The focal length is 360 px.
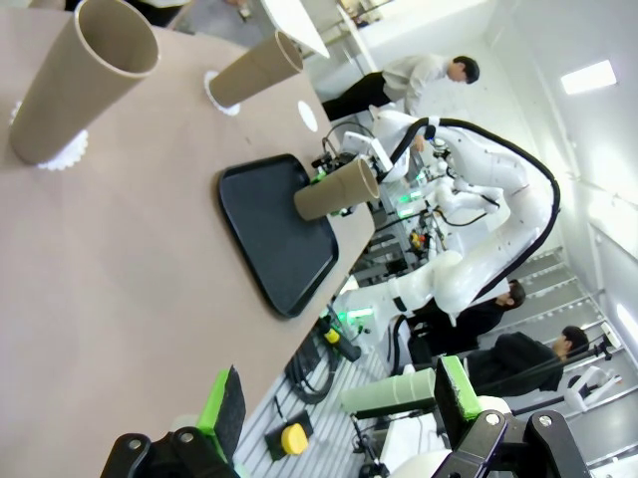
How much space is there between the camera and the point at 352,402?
92.3 cm

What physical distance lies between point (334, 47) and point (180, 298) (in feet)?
13.065

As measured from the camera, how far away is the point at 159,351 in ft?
1.152

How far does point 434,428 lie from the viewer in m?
1.355

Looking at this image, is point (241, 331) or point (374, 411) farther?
point (374, 411)

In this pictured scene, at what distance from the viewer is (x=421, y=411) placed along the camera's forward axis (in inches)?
29.09

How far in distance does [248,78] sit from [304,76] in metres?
0.616

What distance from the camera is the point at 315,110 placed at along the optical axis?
1.082m

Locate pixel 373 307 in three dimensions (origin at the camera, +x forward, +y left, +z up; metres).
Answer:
(1.079, -0.167, -0.187)

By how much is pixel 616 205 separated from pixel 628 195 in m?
0.280

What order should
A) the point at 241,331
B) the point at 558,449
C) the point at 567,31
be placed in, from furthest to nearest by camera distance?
1. the point at 567,31
2. the point at 241,331
3. the point at 558,449

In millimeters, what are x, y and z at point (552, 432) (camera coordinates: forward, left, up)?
(74, -63, -51)

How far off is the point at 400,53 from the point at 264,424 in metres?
4.307

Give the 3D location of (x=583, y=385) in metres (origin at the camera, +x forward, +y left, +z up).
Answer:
(1.054, -1.020, -0.541)

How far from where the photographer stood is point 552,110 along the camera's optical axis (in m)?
3.458

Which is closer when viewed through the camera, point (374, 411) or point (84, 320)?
point (84, 320)

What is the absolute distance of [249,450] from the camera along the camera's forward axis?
58.1 centimetres

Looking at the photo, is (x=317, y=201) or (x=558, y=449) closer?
(x=558, y=449)

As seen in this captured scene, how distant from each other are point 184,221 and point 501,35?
5211 mm

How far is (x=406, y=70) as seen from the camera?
2485 mm

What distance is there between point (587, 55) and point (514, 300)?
2.363 meters

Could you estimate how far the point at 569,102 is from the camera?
3045 millimetres

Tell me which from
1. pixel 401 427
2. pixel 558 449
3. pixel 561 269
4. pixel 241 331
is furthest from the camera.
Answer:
pixel 561 269
